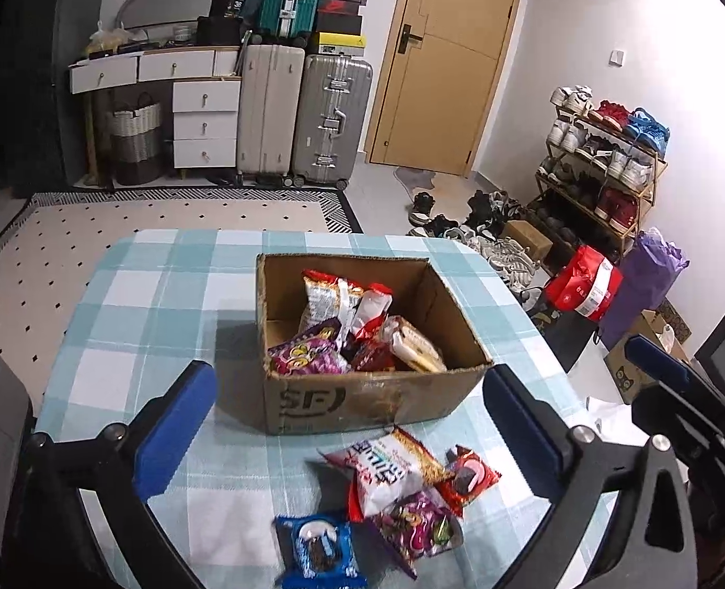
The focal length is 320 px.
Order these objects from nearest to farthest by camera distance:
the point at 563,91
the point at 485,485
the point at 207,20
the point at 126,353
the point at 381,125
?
the point at 485,485 < the point at 126,353 < the point at 207,20 < the point at 563,91 < the point at 381,125

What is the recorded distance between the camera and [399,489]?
22.8 cm

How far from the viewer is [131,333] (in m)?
0.320

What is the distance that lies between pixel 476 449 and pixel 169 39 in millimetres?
2084

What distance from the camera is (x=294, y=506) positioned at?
237mm

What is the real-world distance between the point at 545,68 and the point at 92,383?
8.819 feet

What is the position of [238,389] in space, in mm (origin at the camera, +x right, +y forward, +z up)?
(-131, 314, -102)

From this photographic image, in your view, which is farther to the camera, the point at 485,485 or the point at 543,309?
the point at 543,309

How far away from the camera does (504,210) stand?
71.82 inches

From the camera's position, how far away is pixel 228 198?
1.463 metres

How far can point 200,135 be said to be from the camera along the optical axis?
1.353 meters

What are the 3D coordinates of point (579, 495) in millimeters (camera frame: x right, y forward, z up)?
(47, 47, -44)

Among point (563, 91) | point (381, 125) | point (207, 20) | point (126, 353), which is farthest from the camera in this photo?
point (381, 125)

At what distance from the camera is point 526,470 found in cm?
7.4

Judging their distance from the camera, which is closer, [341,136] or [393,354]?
[393,354]

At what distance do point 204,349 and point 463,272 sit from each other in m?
0.445

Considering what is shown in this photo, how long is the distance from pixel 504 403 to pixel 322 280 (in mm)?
273

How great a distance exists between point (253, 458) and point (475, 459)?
0.214 metres

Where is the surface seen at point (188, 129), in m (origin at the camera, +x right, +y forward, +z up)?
(-0.882, 1.310, 0.828)

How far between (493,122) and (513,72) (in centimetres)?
48.3

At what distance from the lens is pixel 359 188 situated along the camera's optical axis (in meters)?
1.851

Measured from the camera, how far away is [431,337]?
36.8cm

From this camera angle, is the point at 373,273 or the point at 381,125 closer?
the point at 373,273
